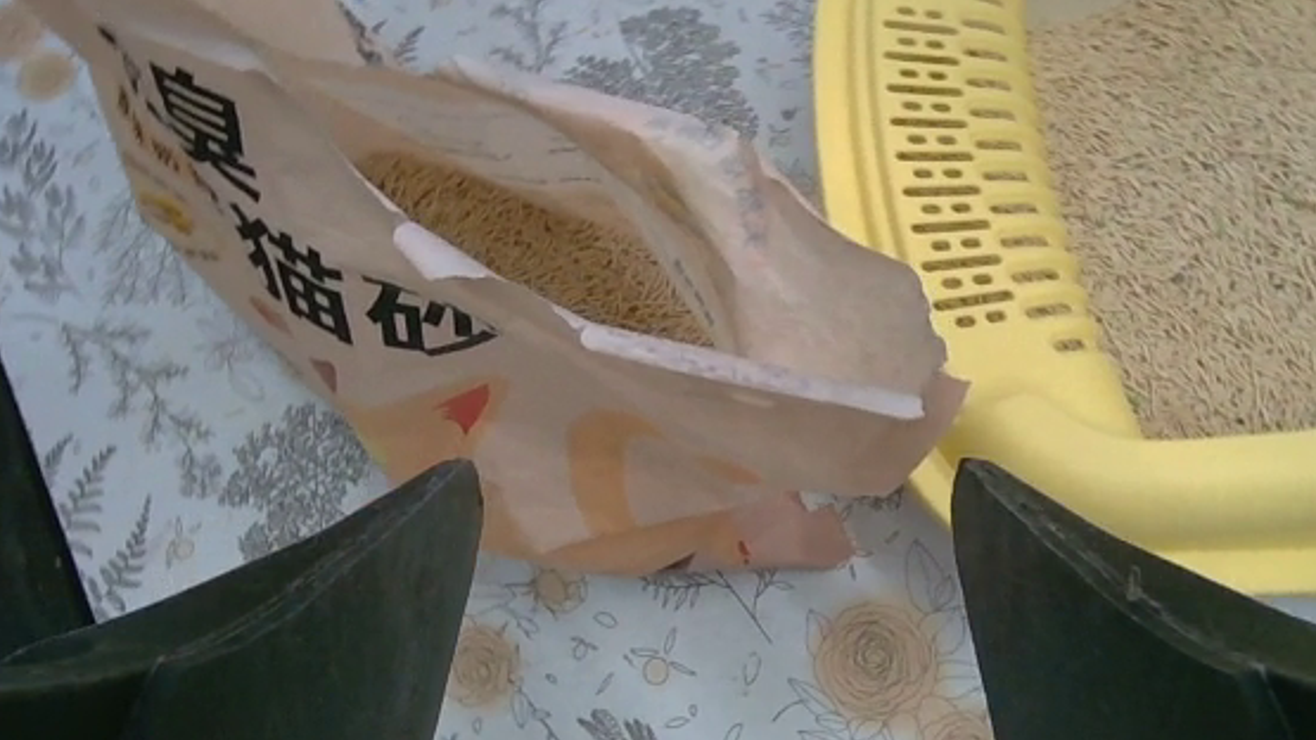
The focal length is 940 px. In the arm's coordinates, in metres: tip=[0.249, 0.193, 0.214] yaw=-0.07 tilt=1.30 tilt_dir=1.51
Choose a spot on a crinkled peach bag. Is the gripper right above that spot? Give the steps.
Crinkled peach bag: pixel (653, 447)
Where the gripper would land: (745, 645)
Error right in the picture: about -0.016 m
Error up in the picture: about 0.021 m
Picture right, in the arm's axes = (cos(yaw), sin(yaw)) = (cos(-0.07), sin(-0.07)) = (0.998, -0.070)
Picture up, in the arm's axes = (-sin(yaw), cos(yaw)) = (0.070, 0.998)
Move = error right * picture right + error up * picture up = -0.016 * (0.998, -0.070) + 0.021 * (0.070, 0.998) = (-0.014, 0.022) m
New position = tip + move = (0.249, 0.193) + (-0.014, 0.022) = (0.235, 0.215) m
Distance to move = sqrt((-0.014)^2 + 0.022^2) = 0.026 m
Lined up (within 0.02 m)? 0.026 >= 0.02, so no
